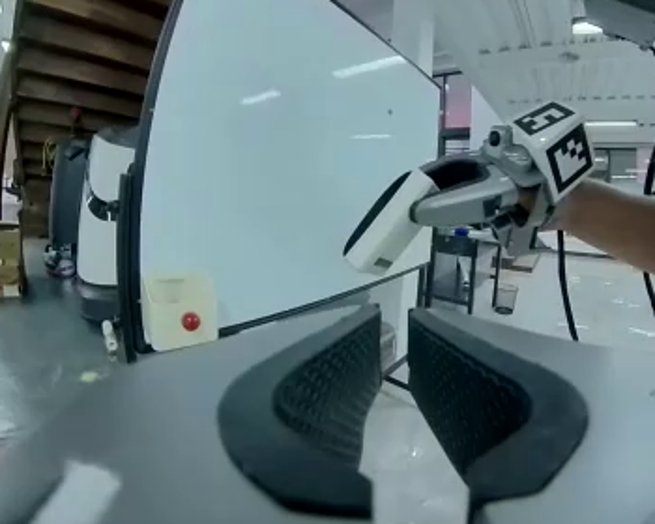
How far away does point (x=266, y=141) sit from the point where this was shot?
61.2 centimeters
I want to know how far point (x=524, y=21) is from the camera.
152.6 centimeters
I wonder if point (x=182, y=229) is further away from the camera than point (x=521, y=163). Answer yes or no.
yes
